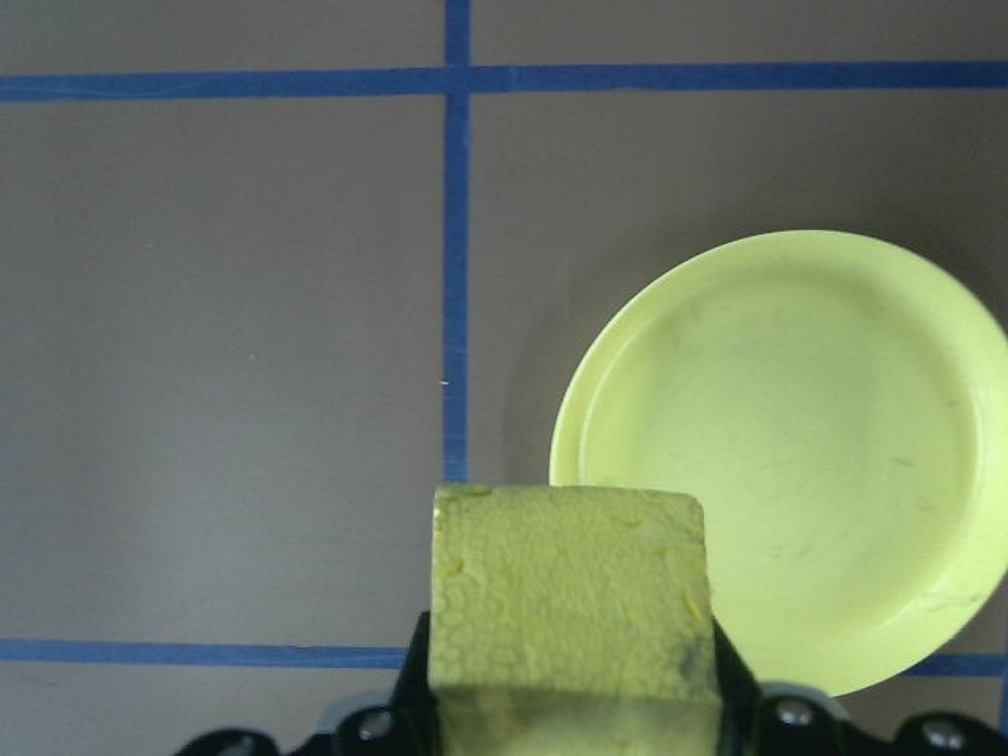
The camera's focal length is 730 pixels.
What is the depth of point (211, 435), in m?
0.306
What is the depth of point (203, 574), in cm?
31.4
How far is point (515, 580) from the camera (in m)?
0.137
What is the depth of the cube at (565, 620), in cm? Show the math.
Actual span ≈ 5.2 cm
Opposite edges: (429, 620), (712, 620)
Span in the image = 712 - 429 = 283 px
Distance = focal length · actual span / span in the image = 730 · 5.2 / 283 = 13.4 cm
